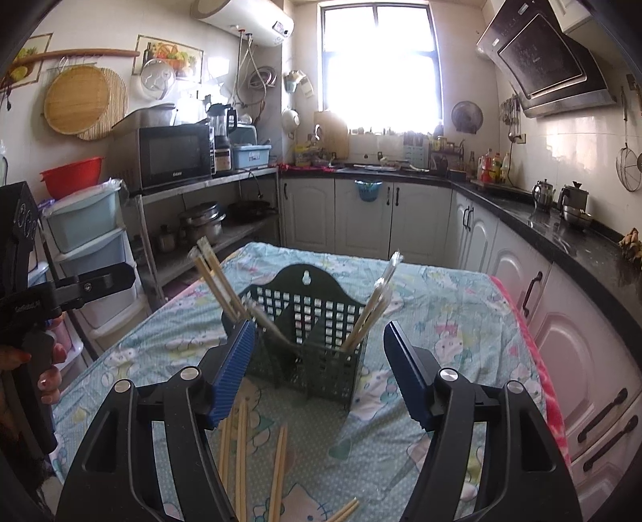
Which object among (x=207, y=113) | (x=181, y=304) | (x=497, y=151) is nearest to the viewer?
(x=181, y=304)

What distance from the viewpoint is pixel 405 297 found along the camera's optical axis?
0.50m

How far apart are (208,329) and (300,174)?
1500 mm

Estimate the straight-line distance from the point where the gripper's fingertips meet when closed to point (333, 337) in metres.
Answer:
0.20

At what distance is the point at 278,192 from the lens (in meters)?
1.76

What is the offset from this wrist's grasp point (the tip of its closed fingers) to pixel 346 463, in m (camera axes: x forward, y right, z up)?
(0.075, 0.029, -0.183)

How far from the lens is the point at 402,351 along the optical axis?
0.09 m

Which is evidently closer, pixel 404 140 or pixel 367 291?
pixel 367 291

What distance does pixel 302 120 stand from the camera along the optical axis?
2.01 meters

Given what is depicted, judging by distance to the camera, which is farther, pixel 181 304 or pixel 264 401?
pixel 181 304

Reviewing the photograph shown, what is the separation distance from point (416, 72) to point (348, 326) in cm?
238.4

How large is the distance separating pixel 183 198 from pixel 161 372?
52.50 inches

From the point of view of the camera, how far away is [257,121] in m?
1.78

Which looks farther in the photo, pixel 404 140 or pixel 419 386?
pixel 404 140

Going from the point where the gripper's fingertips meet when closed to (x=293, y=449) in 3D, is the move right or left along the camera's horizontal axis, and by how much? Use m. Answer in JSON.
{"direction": "left", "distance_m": 0.031}

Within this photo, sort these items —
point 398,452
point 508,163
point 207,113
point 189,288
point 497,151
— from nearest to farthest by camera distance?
point 398,452
point 189,288
point 207,113
point 508,163
point 497,151

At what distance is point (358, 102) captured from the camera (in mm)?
1886

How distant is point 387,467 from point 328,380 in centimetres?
13.2

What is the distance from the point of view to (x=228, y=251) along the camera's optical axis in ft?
4.78

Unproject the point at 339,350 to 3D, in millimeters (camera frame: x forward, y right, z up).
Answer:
(243, 21, -90)

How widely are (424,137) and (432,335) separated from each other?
195.6 centimetres

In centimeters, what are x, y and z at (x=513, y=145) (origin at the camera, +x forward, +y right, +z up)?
(126.8, 147.4, 89.4)

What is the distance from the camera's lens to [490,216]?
0.80 meters

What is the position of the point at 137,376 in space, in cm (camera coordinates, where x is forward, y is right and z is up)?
(29.4, -30.1, -18.6)

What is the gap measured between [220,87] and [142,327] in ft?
5.88

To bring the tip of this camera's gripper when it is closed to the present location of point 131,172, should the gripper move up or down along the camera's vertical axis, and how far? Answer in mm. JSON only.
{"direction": "up", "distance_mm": 406}

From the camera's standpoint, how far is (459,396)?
0.201ft
